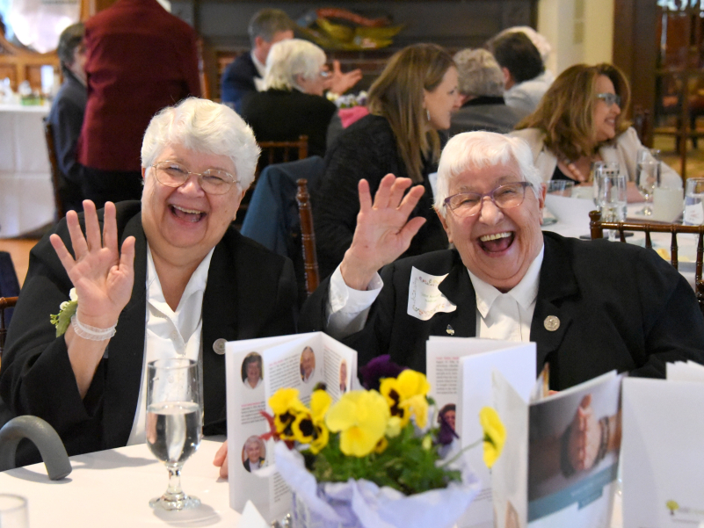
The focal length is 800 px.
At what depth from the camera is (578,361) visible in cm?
158

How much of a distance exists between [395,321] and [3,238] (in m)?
6.25

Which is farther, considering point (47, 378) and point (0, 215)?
point (0, 215)

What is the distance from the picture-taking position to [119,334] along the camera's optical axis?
5.22 feet

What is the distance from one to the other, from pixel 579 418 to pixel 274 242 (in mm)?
2260

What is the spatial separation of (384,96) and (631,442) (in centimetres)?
246

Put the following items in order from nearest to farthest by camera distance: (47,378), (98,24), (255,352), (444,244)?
(255,352) < (47,378) < (444,244) < (98,24)

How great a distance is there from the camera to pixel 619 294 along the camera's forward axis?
5.31 feet

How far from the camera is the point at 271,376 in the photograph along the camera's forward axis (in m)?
1.03

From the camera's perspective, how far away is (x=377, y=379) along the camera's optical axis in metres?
0.91

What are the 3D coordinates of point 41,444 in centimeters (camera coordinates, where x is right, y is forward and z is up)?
(-47, 121, -28)

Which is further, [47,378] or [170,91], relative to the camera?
[170,91]

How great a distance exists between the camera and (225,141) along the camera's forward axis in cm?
177

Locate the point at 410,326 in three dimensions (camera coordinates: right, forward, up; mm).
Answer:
(121, 1668, -130)

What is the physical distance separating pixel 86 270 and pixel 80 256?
33 millimetres

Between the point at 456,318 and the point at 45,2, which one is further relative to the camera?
the point at 45,2

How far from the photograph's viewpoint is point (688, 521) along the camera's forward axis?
3.11ft

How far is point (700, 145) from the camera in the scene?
6726 mm

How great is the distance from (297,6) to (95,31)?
4274mm

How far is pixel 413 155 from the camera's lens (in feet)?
10.3

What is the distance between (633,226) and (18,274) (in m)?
4.71

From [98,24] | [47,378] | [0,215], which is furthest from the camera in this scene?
[0,215]

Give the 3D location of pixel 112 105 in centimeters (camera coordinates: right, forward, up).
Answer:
(-120, 396, 79)
